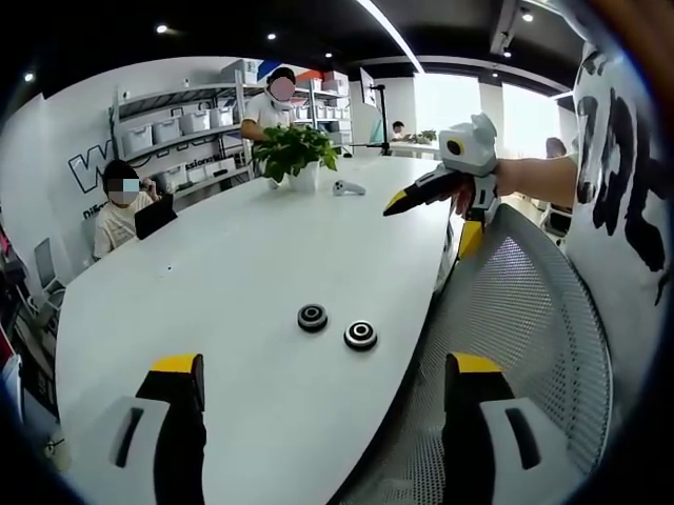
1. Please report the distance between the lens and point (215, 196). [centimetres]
roughly 112.2 cm
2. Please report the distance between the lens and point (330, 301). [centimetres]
roughly 36.1 cm
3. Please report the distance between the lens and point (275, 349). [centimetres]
roughly 28.5 cm
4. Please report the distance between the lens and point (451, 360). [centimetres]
roughly 9.3 cm
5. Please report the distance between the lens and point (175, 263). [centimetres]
roughly 50.9 cm
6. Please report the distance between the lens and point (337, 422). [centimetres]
roughly 19.4 cm
